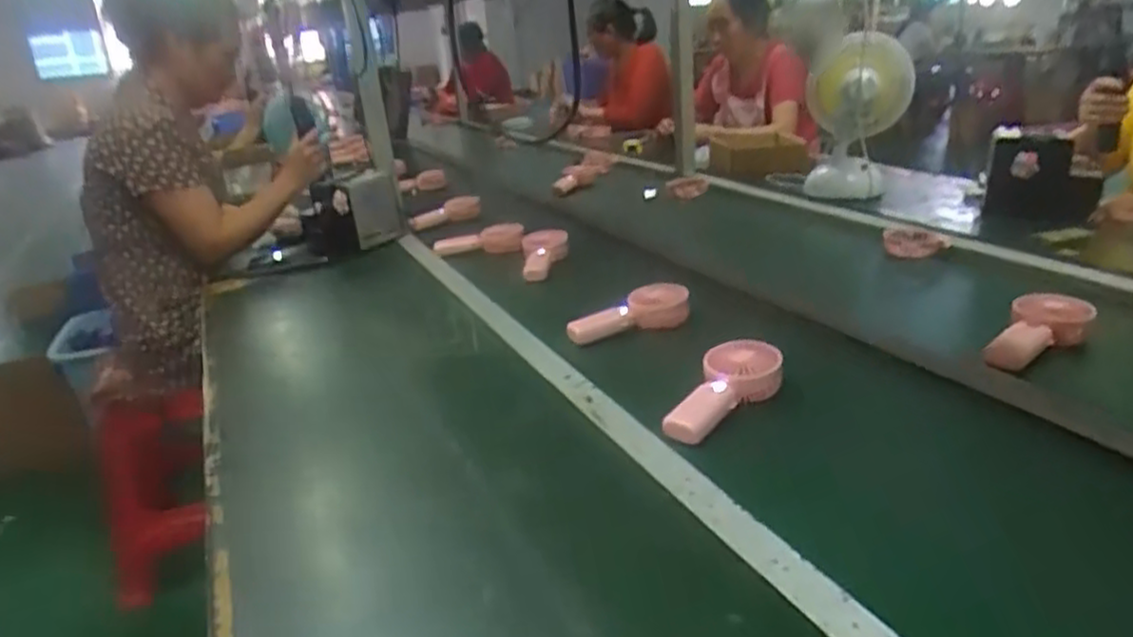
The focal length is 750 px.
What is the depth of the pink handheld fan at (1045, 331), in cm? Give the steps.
Opposite edges: (983, 358), (1095, 307)
True size ≈ 14.9 cm
Size in the image = sqrt((1095 - 983)^2 + (358 - 307)^2) = 123 px
Distance from the camera = focal length * true size / size in the image = 750 * 14.9 / 123 = 90.9 cm
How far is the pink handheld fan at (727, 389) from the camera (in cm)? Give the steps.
Opposite edges: (661, 428), (781, 351)
True size ≈ 15.8 cm
Size in the image = sqrt((781 - 661)^2 + (428 - 351)^2) = 143 px
Distance from the camera = focal length * true size / size in the image = 750 * 15.8 / 143 = 82.9 cm
